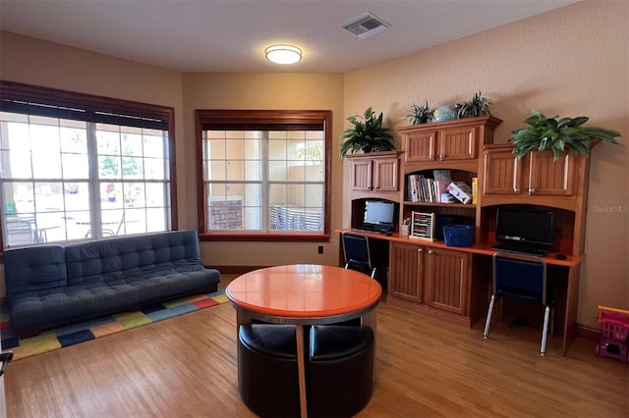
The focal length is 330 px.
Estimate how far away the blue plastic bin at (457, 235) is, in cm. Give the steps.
Edge pixels: (443, 235), (474, 235)
True span: about 29.8 cm
Apparent span = 474 - 443 = 31 px
Distance from the camera = focal length * true span / apparent span = 330 * 29.8 / 31 = 317.2 cm
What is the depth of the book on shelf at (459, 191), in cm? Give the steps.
Edge pixels: (449, 183), (471, 201)
True span: about 28.7 cm
Apparent span = sqrt((471 - 449)^2 + (201 - 183)^2) = 28 px
Distance from the camera = focal length * true span / apparent span = 330 * 28.7 / 28 = 338.2 cm
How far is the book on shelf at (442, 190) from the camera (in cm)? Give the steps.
Edge pixels: (442, 179), (442, 203)
True span: about 24.4 cm
Apparent span = 203 - 179 = 24 px
Distance from the camera = focal length * true span / apparent span = 330 * 24.4 / 24 = 335.5 cm
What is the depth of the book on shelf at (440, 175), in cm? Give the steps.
Edge pixels: (433, 175), (451, 175)
True span: about 19.2 cm
Apparent span = 451 - 433 = 18 px
Distance from the camera = focal length * true span / apparent span = 330 * 19.2 / 18 = 352.0 cm
